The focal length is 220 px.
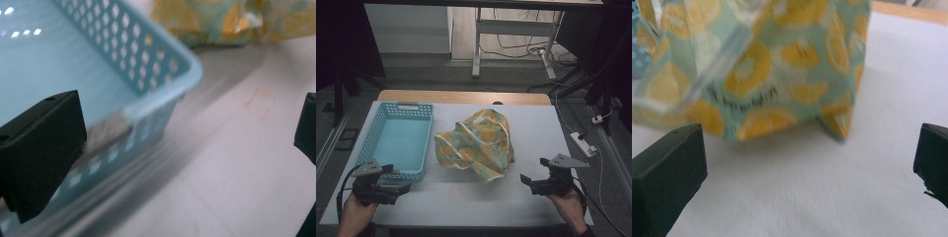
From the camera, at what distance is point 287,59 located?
0.296 meters

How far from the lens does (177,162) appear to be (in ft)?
0.624

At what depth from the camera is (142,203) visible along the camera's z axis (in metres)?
0.168

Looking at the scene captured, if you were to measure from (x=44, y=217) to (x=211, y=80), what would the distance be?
0.209m

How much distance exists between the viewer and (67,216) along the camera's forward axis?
15.8 centimetres

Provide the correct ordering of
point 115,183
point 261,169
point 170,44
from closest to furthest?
point 170,44
point 115,183
point 261,169

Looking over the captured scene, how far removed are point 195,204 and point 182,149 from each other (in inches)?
1.95

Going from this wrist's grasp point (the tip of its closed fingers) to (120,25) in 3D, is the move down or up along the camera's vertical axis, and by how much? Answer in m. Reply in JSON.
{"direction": "up", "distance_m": 0.075}

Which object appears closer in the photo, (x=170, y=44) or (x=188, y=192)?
(x=170, y=44)

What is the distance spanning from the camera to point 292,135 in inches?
8.78

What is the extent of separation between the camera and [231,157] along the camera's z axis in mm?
199

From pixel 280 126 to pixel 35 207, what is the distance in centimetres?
23.8

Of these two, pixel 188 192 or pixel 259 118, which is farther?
pixel 259 118

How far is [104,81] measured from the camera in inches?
8.84

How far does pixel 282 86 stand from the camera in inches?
10.45

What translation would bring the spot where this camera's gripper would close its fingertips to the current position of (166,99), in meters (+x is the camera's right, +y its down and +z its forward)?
(-0.009, -0.006, 0.014)

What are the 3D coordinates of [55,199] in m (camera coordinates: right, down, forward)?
(-0.070, 0.055, 0.153)

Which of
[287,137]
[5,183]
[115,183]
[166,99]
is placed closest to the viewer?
[5,183]

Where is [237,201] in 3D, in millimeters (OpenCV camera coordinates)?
(68, 70, 177)

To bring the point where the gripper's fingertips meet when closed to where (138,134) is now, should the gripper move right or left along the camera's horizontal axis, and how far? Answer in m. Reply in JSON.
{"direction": "left", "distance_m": 0.028}

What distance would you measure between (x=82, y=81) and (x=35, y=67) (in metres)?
0.049

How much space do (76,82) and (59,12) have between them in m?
0.119

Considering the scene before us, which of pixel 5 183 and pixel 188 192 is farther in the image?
pixel 188 192

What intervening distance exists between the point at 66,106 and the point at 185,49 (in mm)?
96

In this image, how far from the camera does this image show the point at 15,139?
58 mm

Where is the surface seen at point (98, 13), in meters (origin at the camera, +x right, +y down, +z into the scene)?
(-0.055, -0.099, 0.205)

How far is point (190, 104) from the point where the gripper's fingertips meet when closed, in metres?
0.125
